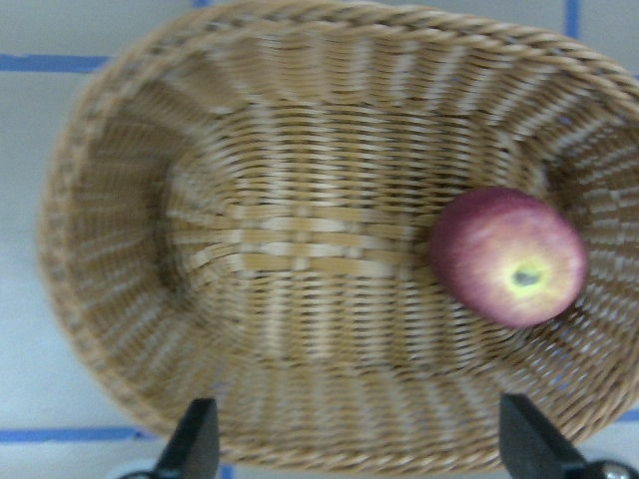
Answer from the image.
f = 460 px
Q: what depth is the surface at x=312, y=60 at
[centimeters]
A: 24.6 cm.
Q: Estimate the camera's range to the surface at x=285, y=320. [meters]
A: 0.298 m.
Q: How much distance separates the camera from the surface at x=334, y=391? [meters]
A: 0.288 m.
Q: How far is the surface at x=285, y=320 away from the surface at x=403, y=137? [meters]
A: 0.138 m.
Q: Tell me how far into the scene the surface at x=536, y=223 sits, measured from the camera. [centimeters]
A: 23.5 cm.
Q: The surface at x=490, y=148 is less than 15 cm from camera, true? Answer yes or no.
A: No.
